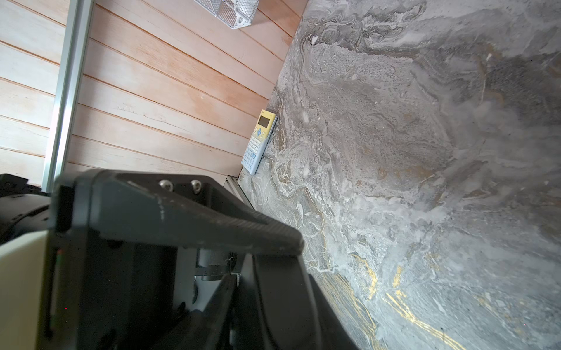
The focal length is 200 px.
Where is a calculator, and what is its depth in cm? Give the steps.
Position in the image: (267, 118)
Endpoints: (246, 169), (270, 112)
Span in the image = sqrt((270 - 246)^2 + (169 - 112)^2) = 62 px
Actual span ≈ 15.8 cm
Depth = focal length * actual span / span in the image = 200 * 15.8 / 62 = 51.0 cm
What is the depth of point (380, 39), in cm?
29.9
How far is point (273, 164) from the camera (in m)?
0.472
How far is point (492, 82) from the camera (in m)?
0.189
